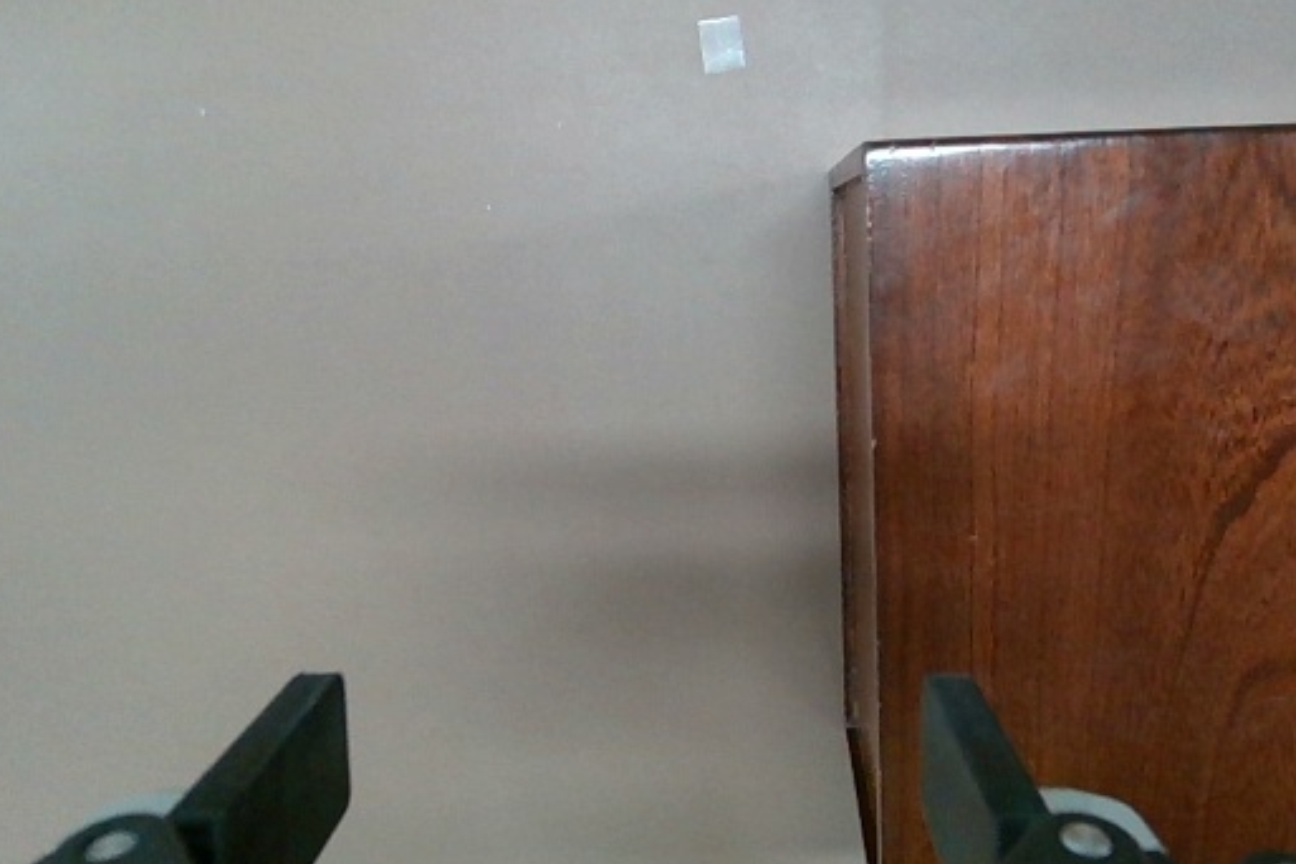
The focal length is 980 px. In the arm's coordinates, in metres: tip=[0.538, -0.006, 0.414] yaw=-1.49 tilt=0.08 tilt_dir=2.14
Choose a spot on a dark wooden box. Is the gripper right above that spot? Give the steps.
Dark wooden box: pixel (1170, 380)
Going straight down, the gripper lands at: (733, 344)
Error right in the image ~ 0.172 m
Error up in the image ~ 0.015 m (as if seen from straight overhead; perspective puts the point's pixel below the landing spot)
Image right, in the arm's axes = (cos(yaw), sin(yaw)) = (cos(-1.49), sin(-1.49)) = (0.081, -0.997)
Image up, in the arm's axes = (-sin(yaw), cos(yaw)) = (0.997, 0.081)
Move = error right * image right + error up * image up = 0.172 * (0.081, -0.997) + 0.015 * (0.997, 0.081) = (0.029, -0.170) m
Goal = tip + move = (0.538, -0.006) + (0.029, -0.170) = (0.567, -0.176) m
Length of the move = sqrt(0.029**2 + (-0.170)**2) = 0.172 m
Lined up (within 0.02 m)? 0.172 >= 0.02, so no
